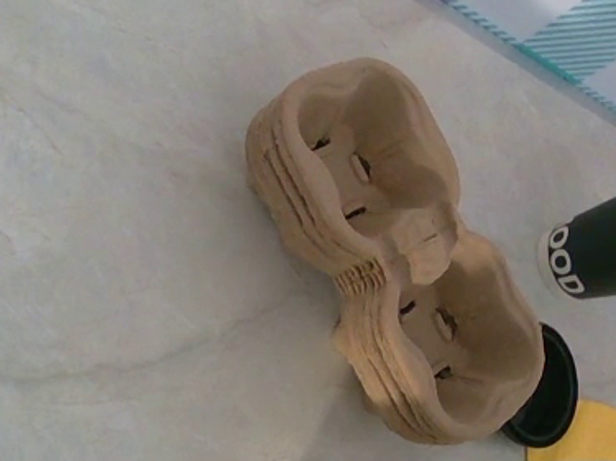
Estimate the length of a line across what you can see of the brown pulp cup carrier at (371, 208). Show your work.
True span ≈ 21.0 cm
Edge pixels: (302, 77), (491, 432)
Span in pixels = √((491 - 302)² + (432 - 77)²) = 402 px
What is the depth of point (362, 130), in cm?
38.0
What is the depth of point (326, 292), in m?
0.41
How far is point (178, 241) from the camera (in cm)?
35.8
